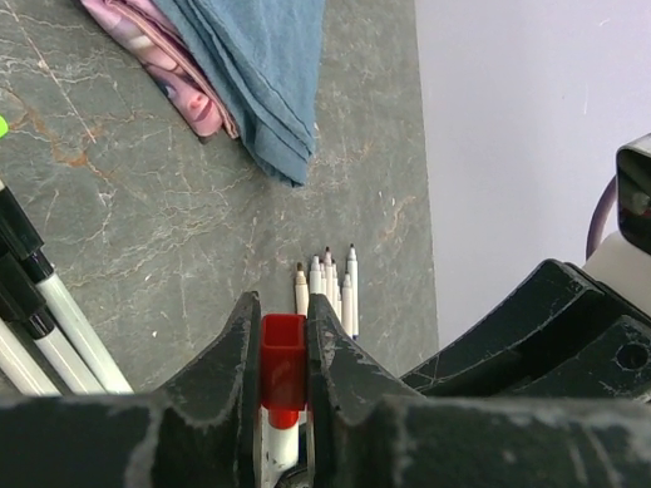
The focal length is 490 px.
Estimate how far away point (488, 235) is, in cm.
74.2
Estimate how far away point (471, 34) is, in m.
0.760
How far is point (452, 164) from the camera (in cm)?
76.8
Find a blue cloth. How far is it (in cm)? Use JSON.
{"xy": [251, 30], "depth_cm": 25.4}
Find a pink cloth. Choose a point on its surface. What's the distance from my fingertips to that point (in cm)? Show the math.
Where the fingertips would meet: pixel (285, 303), depth ≈ 14.9 cm
Pink cloth: pixel (114, 1), depth ≈ 20.8 cm
Ahead = object depth − fingertip depth = 20.8 − 14.9 = 5.9 cm
Right of the fingertips ≈ -7.4 cm
Down from the fingertips ≈ -12.1 cm
Total distance = √(ahead² + right² + down²) = √(5.9² + (-7.4)² + (-12.1)²) = 15.4 cm
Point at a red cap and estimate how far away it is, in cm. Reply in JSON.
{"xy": [284, 359], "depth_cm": 11.2}
